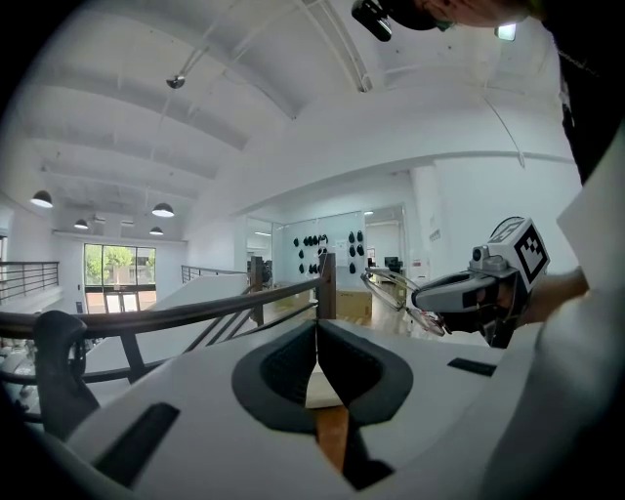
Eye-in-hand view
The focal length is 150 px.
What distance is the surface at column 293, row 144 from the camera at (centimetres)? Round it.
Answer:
around 191 centimetres
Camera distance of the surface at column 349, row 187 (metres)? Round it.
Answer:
around 3.46 metres
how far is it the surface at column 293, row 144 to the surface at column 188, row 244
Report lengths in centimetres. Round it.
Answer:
around 561 centimetres
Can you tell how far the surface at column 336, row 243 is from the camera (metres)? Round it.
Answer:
around 3.58 metres
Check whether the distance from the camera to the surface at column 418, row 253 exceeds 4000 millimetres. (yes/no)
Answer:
no
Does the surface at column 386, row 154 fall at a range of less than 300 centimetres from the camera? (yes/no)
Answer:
yes
